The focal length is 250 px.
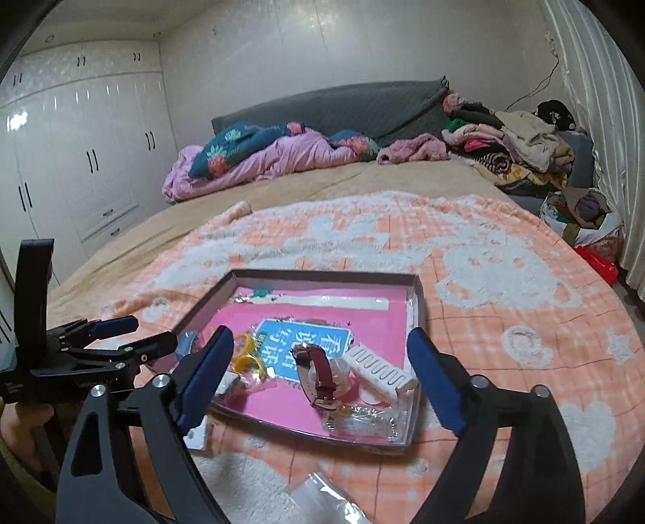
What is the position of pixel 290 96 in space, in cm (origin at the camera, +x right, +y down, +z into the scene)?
(-27.0, -153.5, 186.3)

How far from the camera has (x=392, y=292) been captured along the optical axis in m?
0.333

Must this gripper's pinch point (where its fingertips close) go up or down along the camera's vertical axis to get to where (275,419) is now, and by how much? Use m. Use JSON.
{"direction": "down", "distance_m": 0.116}

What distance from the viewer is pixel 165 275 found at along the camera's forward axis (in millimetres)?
528

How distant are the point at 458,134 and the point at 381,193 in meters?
1.048

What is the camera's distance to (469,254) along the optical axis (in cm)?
39.5

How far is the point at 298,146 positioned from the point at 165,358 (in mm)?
1401

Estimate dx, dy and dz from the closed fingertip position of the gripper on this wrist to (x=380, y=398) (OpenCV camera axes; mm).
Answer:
(54, 87, 70)

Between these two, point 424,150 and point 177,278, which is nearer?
point 177,278

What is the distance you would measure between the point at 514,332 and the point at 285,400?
0.279 meters

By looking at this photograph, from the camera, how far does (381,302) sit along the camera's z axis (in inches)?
13.10

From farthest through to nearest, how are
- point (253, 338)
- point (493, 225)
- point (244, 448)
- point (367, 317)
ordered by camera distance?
1. point (493, 225)
2. point (367, 317)
3. point (253, 338)
4. point (244, 448)

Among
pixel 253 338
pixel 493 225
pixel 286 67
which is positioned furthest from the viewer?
pixel 286 67

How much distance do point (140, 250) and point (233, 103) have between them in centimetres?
202.4

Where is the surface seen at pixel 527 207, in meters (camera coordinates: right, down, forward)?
(1.275, -0.353, 1.090)

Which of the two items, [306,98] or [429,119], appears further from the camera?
[306,98]

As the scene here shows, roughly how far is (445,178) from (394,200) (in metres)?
0.370

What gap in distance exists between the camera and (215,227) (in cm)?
74.6

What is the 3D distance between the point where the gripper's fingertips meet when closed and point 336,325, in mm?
184

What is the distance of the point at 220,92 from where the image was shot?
1974mm

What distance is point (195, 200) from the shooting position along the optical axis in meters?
1.407

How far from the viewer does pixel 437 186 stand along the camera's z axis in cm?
79.0

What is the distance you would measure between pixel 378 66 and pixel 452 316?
7.264 feet

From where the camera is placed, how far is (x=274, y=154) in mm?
1411

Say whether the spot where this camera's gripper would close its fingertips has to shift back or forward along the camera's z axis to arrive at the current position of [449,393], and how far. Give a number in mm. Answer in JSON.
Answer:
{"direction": "back", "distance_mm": 58}

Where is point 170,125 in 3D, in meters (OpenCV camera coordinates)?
(-1.820, -1.686, 2.246)
